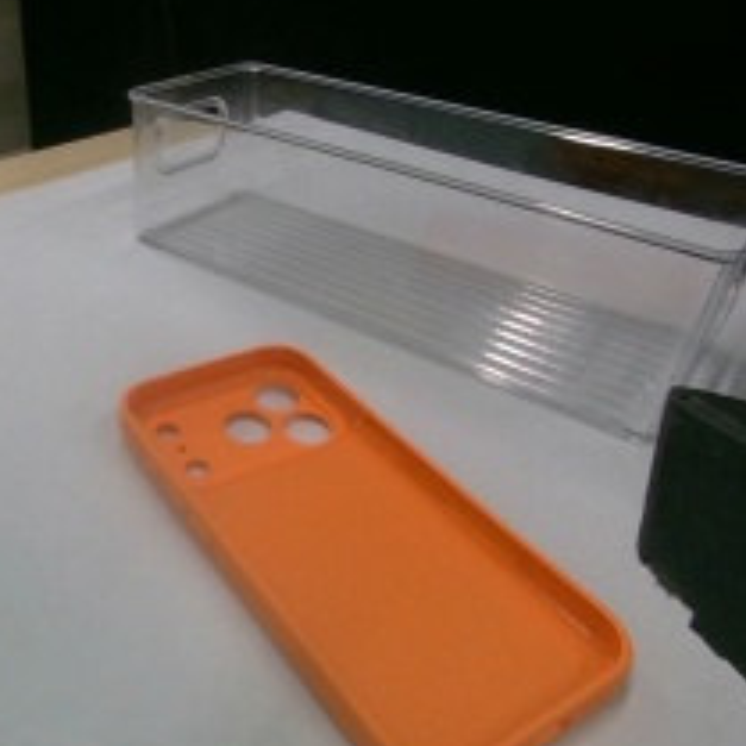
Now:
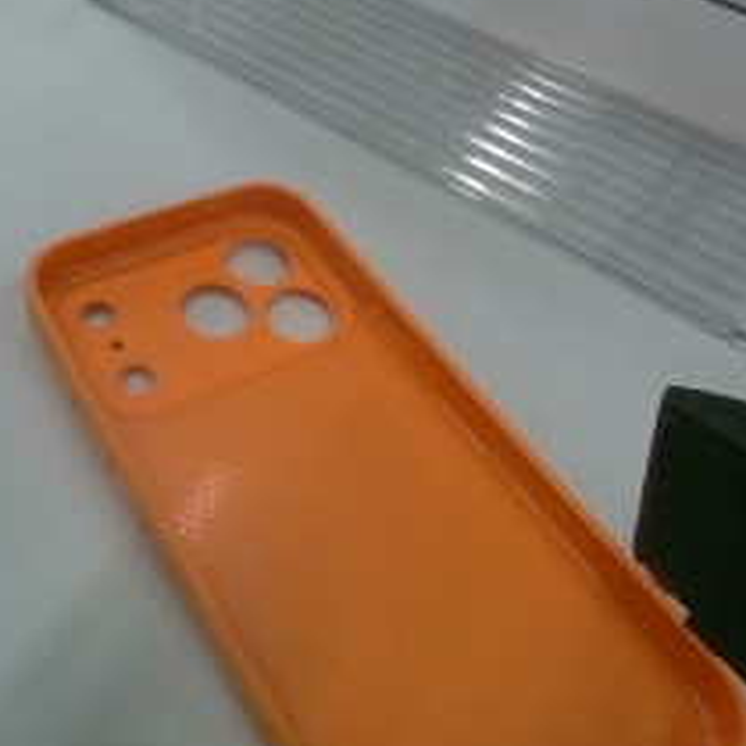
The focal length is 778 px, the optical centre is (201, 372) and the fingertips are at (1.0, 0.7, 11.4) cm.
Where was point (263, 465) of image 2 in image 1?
[288, 515]
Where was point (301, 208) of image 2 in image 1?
[305, 361]
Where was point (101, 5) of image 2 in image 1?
[153, 245]
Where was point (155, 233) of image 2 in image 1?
[204, 379]
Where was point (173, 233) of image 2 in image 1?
[217, 379]
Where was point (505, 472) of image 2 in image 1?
[458, 516]
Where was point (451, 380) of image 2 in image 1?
[414, 459]
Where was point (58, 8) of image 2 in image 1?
[120, 248]
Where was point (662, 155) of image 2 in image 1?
[564, 324]
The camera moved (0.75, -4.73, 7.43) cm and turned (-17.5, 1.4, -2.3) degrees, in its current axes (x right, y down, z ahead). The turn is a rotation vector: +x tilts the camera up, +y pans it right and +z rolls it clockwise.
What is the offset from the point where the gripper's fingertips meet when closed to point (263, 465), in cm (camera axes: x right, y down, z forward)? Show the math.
Match in image 1: (288, 515)
Lens distortion: small
Without the rotation = (288, 515) rotated by (17.5, -1.4, 2.3) degrees = (267, 278)
Disparity in y = 278 − 465 = -187 px
Pixels from centre = 278 − 372 = -94 px
Depth = (focal length × move down − pixels from centre × move ahead) / disparity = (778 × (-4.73) − (-94) × 7.43) / (-187) = (-3679.94 − (-698.42)) / (-187) = -2981.52 / (-187) = 15.9 cm
Right of the camera = (x − centre x) × depth / focal length = (263 − 201) × 15.9 / 778 = 1.3 cm
Down from the camera = (y − centre y) × depth / focal length = (465 − 372) × 15.9 / 778 = 1.9 cm
From the fingertips = (right, down, depth) − fingertips = (1.3, 1.9, 15.9) − (1.0, 0.7, 11.4) = (0.3, 1.2, 4.5) cm
Between the fingers? no
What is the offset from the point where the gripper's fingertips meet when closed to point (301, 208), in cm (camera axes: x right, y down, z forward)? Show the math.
Match in image 1: (305, 361)
Lens distortion: small
Without the rotation = (305, 361) rotated by (17.5, -1.4, 2.3) degrees = (296, 119)
Disparity in y = 119 − 208 = -89 px
Pixels from centre = 119 − 372 = -253 px
Depth = (focal length × move down − pixels from centre × move ahead) / disparity = (778 × (-4.73) − (-253) × 7.43) / (-89) = (-3679.94 − (-1879.79)) / (-89) = -1800.15 / (-89) = 20.2 cm
Right of the camera = (x − centre x) × depth / focal length = (301 − 201) × 20.2 / 778 = 2.6 cm
Down from the camera = (y − centre y) × depth / focal length = (208 − 372) × 20.2 / 778 = -4.3 cm
From the fingertips = (right, down, depth) − fingertips = (2.6, -4.3, 20.2) − (1.0, 0.7, 11.4) = (1.6, -5.0, 8.8) cm
Between the fingers? no
